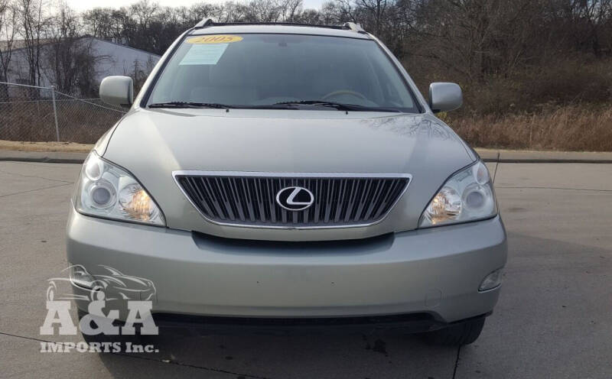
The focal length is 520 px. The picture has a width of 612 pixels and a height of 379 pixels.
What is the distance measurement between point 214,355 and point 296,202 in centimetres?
102

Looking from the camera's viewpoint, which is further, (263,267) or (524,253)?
(524,253)

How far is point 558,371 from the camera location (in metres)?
2.47

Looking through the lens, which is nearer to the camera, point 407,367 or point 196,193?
point 196,193

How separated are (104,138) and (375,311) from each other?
1520 millimetres

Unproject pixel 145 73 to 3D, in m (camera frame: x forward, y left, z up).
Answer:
(53.41, 16.33, 11.81)

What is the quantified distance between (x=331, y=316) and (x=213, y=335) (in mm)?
466

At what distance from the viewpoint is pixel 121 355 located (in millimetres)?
2490

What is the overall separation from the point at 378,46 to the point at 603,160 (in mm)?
7263

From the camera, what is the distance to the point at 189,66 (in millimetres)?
3301

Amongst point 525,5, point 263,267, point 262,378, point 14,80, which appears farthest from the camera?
point 14,80

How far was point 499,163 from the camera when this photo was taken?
9078 millimetres

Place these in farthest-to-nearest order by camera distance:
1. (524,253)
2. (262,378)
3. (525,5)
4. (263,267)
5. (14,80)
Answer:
(14,80) → (525,5) → (524,253) → (262,378) → (263,267)

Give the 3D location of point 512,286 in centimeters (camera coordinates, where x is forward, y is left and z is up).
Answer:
(352, -139, -66)

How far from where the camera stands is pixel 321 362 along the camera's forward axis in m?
2.49

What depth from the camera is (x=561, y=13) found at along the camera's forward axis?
3150 centimetres

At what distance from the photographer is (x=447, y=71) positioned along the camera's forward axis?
85.6 ft

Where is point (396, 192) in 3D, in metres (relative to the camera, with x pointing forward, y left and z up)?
(2.07, -0.36, -0.01)

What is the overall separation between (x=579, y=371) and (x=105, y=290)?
2165mm

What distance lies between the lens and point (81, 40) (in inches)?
1638

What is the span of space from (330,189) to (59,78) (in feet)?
136

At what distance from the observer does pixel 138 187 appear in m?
2.10

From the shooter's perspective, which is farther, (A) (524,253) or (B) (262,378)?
(A) (524,253)
